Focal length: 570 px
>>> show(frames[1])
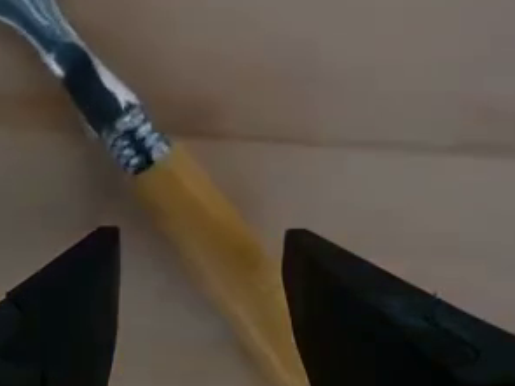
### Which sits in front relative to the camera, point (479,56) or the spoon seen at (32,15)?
Of point (479,56) and the spoon seen at (32,15), the one in front from the camera's view is the spoon seen at (32,15).

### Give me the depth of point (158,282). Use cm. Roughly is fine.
From the look of it, point (158,282) is 12 cm from the camera.

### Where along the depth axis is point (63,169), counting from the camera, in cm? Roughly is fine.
Point (63,169) has a depth from the camera of 10 cm.

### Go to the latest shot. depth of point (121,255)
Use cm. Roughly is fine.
The z-distance from the camera to point (121,255) is 11 cm.

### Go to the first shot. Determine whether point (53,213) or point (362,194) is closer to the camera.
Between point (53,213) and point (362,194), the one that comes first in depth is point (53,213).

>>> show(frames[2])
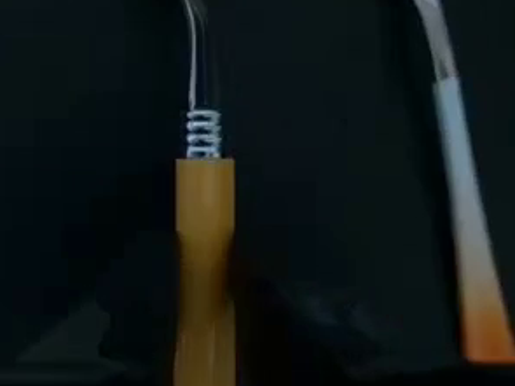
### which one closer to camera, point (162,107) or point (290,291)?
In the comparison between point (162,107) and point (290,291), the closer to the camera is point (290,291).

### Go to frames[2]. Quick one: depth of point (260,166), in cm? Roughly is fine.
The depth at point (260,166) is 12 cm.

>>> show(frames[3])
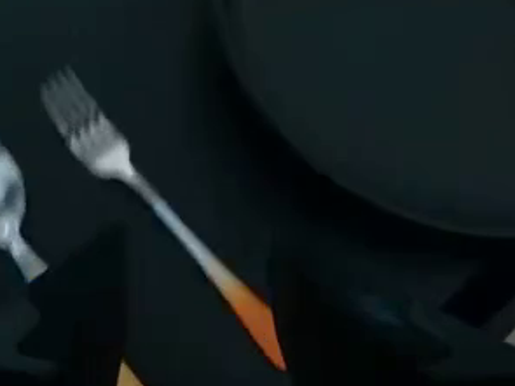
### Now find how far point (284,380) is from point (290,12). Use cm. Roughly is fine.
Measured in 3D, the distance from point (290,12) to point (284,380) is 19 cm.

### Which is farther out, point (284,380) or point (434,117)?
Comparing point (434,117) and point (284,380), the more distant object is point (434,117).

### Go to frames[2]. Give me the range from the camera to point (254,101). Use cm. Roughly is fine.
Looking through the camera, point (254,101) is about 12 cm away.

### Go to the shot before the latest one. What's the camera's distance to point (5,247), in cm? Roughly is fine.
The z-distance from the camera to point (5,247) is 10 cm.

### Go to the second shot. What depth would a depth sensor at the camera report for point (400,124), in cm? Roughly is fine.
The z-distance from the camera to point (400,124) is 13 cm.

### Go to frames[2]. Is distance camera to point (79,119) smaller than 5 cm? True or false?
false

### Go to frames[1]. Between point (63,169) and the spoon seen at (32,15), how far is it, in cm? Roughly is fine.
The distance from the spoon seen at (32,15) to point (63,169) is 3 cm.

